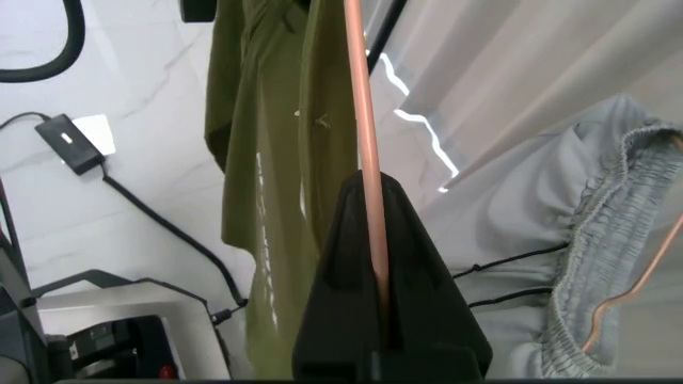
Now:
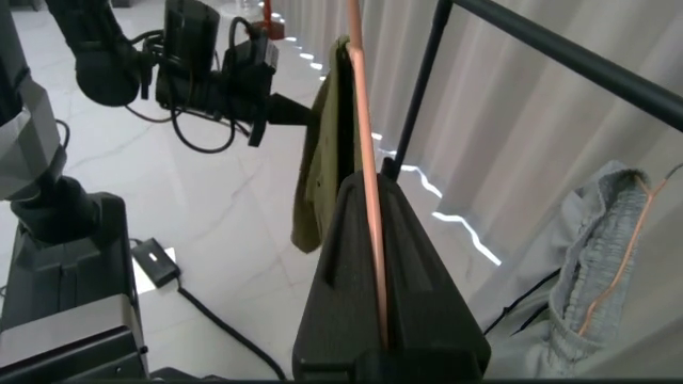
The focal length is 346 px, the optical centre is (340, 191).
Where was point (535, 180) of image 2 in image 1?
[511, 90]
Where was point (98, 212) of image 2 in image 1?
out of view
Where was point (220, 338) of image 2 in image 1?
[157, 233]
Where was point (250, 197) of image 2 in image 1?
[188, 72]
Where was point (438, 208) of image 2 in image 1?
[401, 106]
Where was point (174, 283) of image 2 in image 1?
[98, 170]
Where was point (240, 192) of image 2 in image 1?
[176, 64]
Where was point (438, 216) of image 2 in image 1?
[400, 114]
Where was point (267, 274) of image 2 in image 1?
[209, 166]
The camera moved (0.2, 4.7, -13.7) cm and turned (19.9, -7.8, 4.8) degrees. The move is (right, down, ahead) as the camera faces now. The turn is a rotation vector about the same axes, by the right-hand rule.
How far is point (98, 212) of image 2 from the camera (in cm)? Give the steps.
In image 1: out of view, so can't triangulate
Depth by eye ~ 55.4 cm
